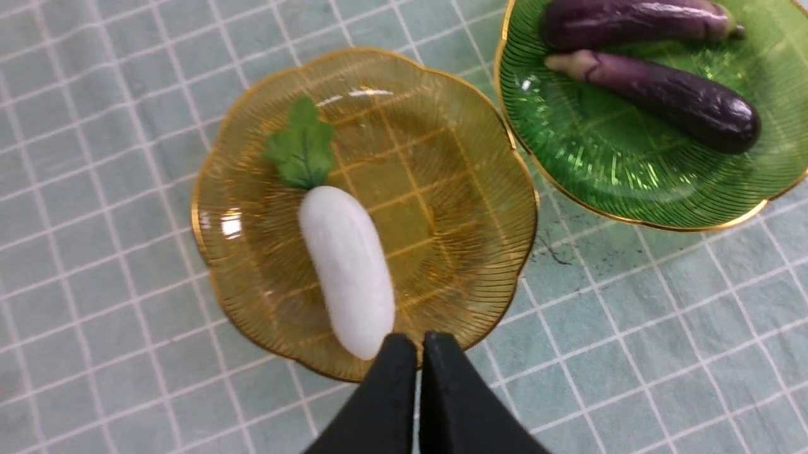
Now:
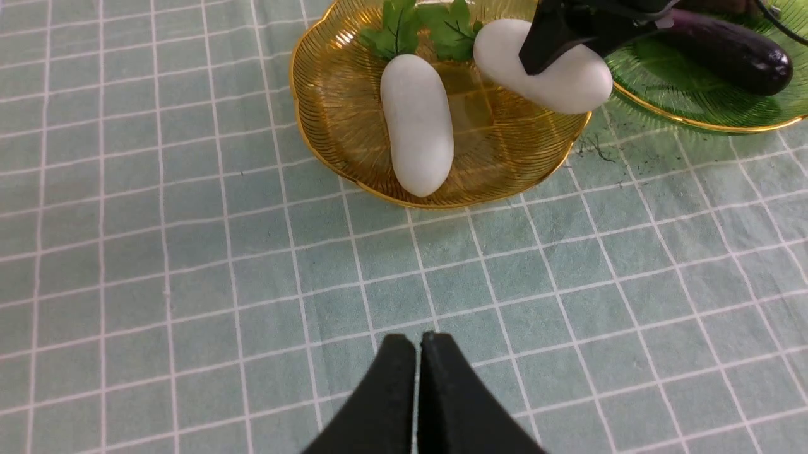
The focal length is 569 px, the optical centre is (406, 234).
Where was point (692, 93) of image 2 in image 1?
[649, 158]
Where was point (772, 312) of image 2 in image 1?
[747, 425]
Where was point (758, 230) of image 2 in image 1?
[728, 327]
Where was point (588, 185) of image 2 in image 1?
[545, 298]
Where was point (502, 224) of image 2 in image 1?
hidden
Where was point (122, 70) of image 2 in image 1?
[8, 229]
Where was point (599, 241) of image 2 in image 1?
[563, 366]
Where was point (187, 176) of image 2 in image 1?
[112, 355]
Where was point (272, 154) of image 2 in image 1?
[198, 311]
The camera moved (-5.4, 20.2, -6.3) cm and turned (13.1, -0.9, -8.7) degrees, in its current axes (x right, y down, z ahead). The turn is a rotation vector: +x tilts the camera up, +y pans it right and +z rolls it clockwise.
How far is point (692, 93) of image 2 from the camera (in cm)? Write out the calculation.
Match in image 1: (649, 158)
Lens distortion: small
Corrected for the turn = (649, 158) rotated by (-13.1, 0.9, 8.7) degrees = (659, 327)
Disparity in y = 327 - 93 = 234 px
Pixels from centre = 327 - 234 = 93 px
Depth = (focal length * move down - pixels from centre * move ahead) / disparity = (569 * 20.2 - 93 * (-6.3)) / 234 = (11493.8 - (-585.9)) / 234 = 12079.7 / 234 = 51.6 cm
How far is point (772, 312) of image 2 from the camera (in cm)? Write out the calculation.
Match in image 1: (747, 425)
Lens distortion: small
Corrected for the turn = (747, 425) rotated by (-13.1, 0.9, 8.7) degrees = (755, 648)
Disparity in y = 648 - 312 = 336 px
Pixels from centre = 648 - 234 = 414 px
Depth = (focal length * move down - pixels from centre * move ahead) / disparity = (569 * 20.2 - 414 * (-6.3)) / 336 = (11493.8 - (-2608.2)) / 336 = 14102 / 336 = 42.0 cm
